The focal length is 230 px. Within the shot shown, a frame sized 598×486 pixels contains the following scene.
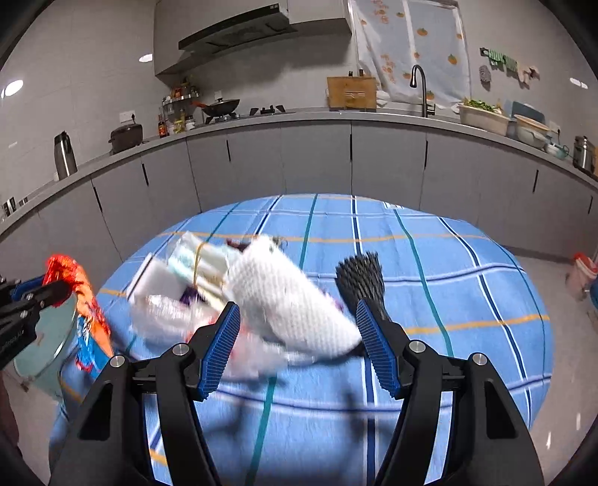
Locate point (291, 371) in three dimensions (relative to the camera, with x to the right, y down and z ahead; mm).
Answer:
(-4, 106, 174)

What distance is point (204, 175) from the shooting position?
5.460ft

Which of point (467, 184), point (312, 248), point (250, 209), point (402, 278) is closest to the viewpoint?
point (402, 278)

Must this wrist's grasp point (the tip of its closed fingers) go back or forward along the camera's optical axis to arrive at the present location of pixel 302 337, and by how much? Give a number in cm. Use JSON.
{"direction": "forward", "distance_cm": 3.1}

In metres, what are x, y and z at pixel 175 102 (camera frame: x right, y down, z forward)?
(-1.189, -1.413, 1.740)

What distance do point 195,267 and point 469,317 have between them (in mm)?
288

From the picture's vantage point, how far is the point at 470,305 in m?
0.195

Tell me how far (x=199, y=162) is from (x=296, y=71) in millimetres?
1093

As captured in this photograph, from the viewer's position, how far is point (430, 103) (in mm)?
1244

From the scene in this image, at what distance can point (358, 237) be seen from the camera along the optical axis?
1.114ft

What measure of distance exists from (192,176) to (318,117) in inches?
44.28

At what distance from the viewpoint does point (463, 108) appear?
94.1cm

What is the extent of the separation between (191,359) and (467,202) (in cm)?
151.6

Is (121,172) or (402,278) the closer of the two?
(402,278)

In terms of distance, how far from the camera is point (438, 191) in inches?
44.99

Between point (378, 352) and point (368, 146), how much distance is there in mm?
1294

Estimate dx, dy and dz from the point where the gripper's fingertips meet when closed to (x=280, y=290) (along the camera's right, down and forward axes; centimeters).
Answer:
(-1.2, -0.5, 2.9)

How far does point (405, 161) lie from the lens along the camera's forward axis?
1.132 m

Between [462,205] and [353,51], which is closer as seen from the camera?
[462,205]

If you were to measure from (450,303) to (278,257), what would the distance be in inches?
7.67

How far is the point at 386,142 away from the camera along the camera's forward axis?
43.91 inches

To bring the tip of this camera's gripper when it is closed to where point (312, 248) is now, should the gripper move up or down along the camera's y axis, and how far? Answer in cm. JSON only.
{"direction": "up", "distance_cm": 3.2}

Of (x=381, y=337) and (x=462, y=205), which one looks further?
(x=462, y=205)

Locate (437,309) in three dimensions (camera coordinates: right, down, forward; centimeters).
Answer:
(14.9, 6.8, 20.4)

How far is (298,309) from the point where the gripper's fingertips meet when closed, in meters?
0.030

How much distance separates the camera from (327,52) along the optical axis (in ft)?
4.363

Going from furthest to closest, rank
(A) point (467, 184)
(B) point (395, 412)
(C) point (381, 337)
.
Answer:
(A) point (467, 184) > (B) point (395, 412) > (C) point (381, 337)
